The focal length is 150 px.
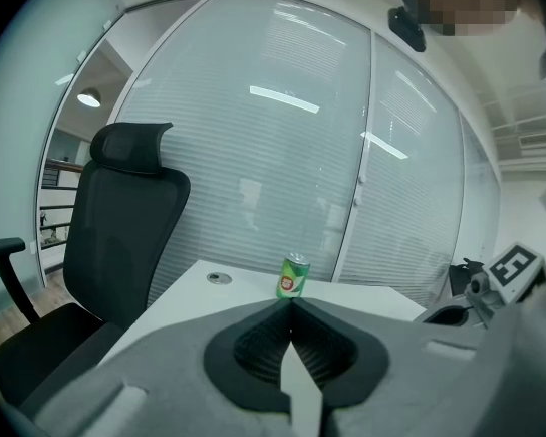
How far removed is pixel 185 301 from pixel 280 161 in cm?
49.8

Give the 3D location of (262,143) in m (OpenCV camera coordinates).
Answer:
(-0.042, -0.270, 0.519)

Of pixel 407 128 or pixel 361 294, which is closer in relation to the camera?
pixel 361 294

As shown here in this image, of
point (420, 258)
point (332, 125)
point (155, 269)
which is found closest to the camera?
point (155, 269)

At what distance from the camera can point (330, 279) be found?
56.8cm

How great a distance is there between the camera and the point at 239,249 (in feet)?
1.761

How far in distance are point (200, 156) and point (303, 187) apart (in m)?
0.388

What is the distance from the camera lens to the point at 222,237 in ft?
1.736

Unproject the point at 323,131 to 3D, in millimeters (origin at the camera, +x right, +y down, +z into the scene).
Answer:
(191, -348, 532)

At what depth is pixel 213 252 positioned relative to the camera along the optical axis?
0.529 m

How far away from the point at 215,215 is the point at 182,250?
184 millimetres

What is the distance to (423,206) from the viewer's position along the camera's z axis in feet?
1.963

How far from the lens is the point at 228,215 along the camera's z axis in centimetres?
52.7

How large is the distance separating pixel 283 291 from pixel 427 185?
3.128ft

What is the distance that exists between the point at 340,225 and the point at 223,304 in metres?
0.490

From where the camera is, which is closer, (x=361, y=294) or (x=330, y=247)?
(x=361, y=294)

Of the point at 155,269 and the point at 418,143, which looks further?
the point at 418,143

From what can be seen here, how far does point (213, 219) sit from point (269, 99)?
0.495 meters

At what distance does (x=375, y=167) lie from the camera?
555 mm

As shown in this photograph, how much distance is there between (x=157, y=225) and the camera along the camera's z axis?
35.9cm

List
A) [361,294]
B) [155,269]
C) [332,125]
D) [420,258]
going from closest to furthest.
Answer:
[155,269], [361,294], [332,125], [420,258]

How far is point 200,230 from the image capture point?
52.1cm

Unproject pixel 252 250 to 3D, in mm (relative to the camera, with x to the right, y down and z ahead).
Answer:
(-76, 116, 541)
